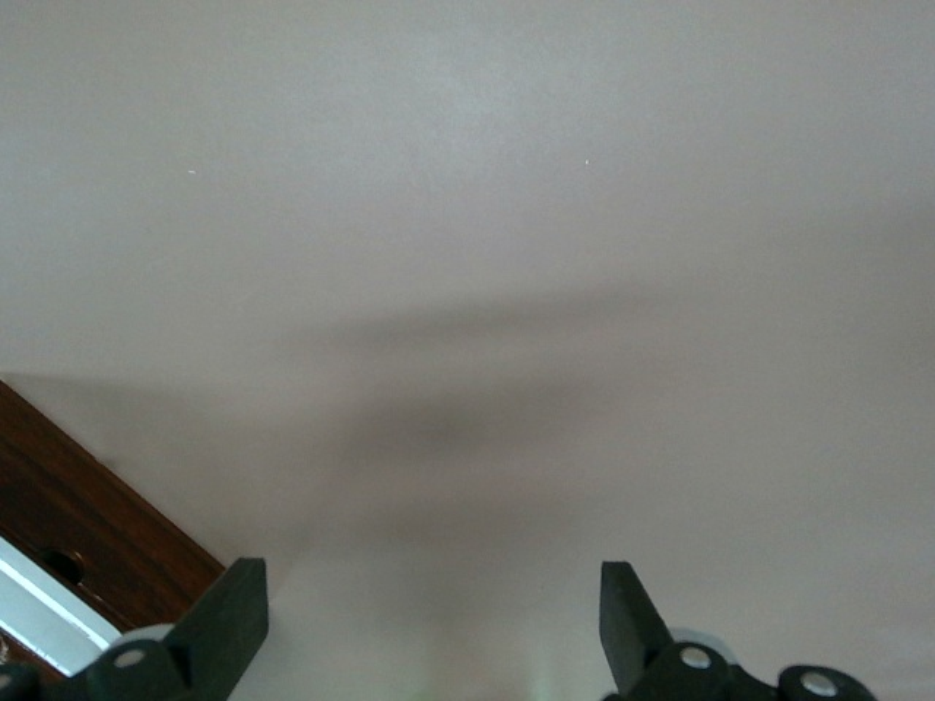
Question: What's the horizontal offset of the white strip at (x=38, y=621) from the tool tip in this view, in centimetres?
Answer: Relative to the jaws, the side-to-side position of the white strip at (x=38, y=621) is 29.9 centimetres to the left.

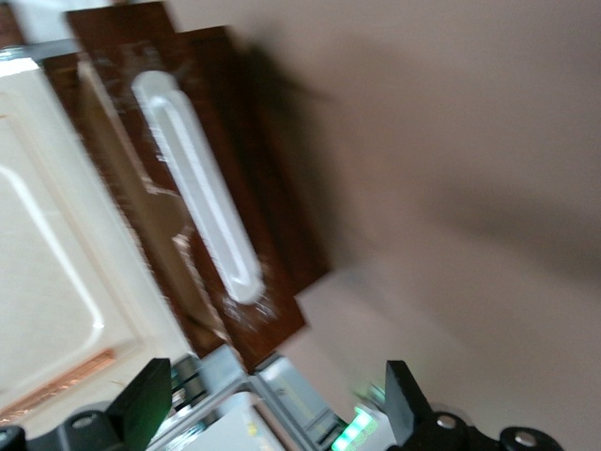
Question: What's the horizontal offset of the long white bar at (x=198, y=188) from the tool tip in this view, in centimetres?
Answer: Relative to the jaws, the side-to-side position of the long white bar at (x=198, y=188) is 7.5 centimetres to the left.

